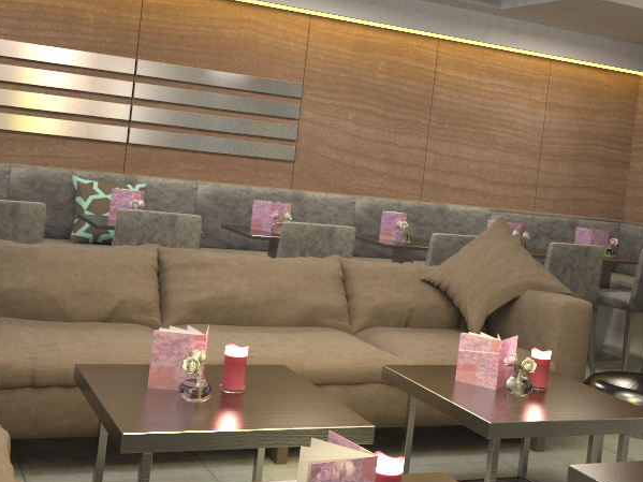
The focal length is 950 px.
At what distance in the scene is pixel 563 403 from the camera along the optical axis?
2.99 meters

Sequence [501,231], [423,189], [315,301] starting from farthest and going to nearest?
[423,189]
[501,231]
[315,301]

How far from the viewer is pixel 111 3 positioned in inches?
217

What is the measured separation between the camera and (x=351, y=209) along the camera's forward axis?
6123 mm

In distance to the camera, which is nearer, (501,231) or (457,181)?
(501,231)

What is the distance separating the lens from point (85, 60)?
18.0 feet

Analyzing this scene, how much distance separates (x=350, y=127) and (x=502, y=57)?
51.1 inches

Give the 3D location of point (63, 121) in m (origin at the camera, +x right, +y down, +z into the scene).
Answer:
(-1.48, -0.69, 5.50)

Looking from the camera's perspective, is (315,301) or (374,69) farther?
(374,69)

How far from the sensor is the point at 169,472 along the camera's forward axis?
127 inches

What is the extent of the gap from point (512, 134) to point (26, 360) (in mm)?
4535

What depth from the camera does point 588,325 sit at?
12.7 ft

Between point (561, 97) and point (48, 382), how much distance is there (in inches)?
193

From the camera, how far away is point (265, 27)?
19.4ft

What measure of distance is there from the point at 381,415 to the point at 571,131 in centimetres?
408

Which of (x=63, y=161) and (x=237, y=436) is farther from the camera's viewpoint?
(x=63, y=161)

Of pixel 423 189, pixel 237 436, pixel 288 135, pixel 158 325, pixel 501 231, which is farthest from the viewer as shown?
pixel 423 189

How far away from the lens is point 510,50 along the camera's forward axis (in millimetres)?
6632

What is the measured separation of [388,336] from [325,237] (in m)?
0.91

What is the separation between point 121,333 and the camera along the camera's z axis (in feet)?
11.2

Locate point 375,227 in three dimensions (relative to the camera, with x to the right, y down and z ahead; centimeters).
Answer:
(35, -9, 620)

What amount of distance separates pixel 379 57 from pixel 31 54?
221 cm

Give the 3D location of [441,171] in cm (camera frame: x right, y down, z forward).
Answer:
(84, -49, 656)
